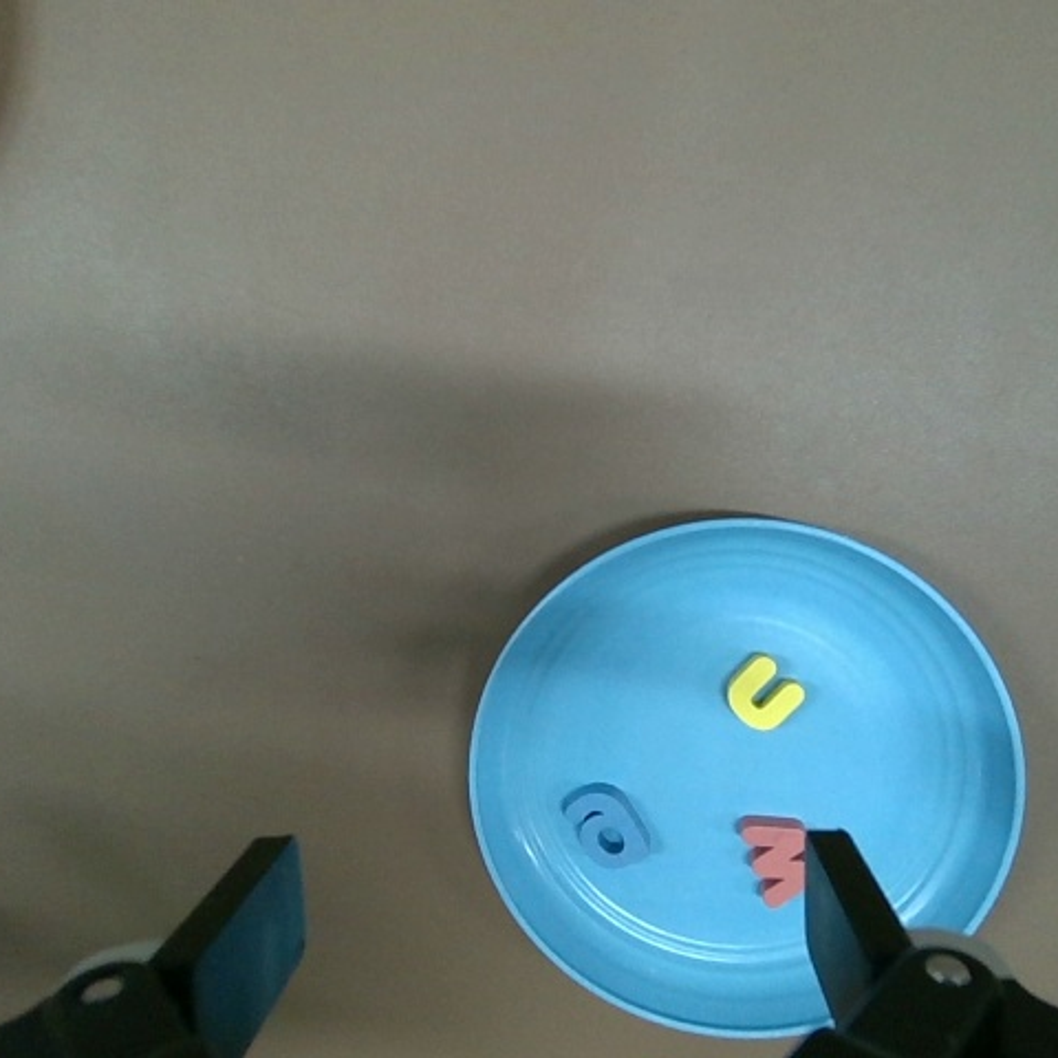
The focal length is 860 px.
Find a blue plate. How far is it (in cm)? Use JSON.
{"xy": [618, 772], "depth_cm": 32.8}
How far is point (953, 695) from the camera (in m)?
0.304
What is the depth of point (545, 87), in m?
0.299
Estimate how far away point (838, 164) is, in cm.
29.4
